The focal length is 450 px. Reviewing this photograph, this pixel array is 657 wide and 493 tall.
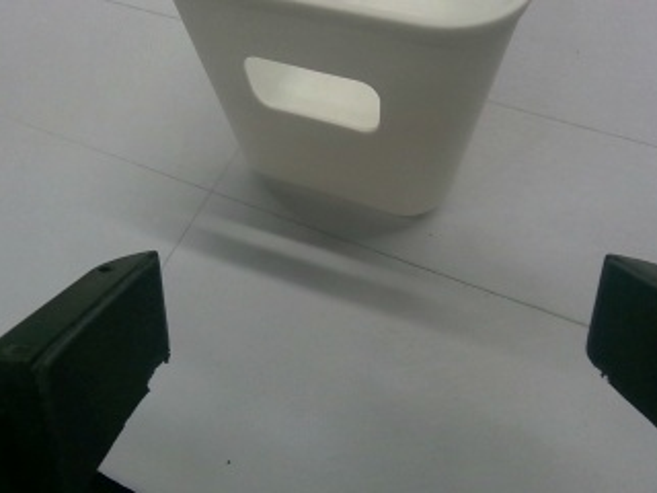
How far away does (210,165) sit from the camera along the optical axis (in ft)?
0.661

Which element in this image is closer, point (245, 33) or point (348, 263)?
point (245, 33)

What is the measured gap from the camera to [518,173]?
7.54 inches

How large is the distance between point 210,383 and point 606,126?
20.3 centimetres

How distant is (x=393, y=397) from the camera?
0.506 feet

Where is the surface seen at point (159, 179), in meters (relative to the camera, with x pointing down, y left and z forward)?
(-0.030, 0.076, 0.200)

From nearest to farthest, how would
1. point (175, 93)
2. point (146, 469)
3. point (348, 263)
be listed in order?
point (146, 469) < point (348, 263) < point (175, 93)

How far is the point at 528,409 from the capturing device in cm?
15.0

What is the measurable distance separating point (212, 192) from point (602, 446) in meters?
0.174

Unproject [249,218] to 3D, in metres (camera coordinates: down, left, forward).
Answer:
(-0.012, 0.033, 0.188)

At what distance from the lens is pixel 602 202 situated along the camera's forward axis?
18.3 cm

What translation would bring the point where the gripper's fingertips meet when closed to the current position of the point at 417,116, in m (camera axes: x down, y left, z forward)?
(-0.042, -0.014, 0.008)

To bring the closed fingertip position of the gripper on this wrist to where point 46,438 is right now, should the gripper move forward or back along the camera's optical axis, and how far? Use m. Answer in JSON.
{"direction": "back", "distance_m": 0.054}

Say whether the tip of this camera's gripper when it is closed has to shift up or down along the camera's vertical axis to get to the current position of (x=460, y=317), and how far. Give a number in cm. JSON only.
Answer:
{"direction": "down", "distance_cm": 2.0}

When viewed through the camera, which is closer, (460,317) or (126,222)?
(460,317)

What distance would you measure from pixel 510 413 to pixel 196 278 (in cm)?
12.5

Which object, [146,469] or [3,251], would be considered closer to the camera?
[146,469]

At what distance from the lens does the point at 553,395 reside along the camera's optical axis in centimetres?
15.2

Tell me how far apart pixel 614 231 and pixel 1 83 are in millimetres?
302

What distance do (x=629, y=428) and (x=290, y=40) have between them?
0.160 m

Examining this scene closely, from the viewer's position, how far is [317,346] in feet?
0.536

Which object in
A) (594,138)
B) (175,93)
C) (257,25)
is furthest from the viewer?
(175,93)

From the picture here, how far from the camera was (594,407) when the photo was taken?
14.9 centimetres

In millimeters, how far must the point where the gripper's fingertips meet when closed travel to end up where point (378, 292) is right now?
61

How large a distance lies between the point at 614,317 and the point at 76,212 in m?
0.200

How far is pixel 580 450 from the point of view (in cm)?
14.4

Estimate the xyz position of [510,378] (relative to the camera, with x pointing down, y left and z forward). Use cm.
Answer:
(4.6, -6.4, 15.5)
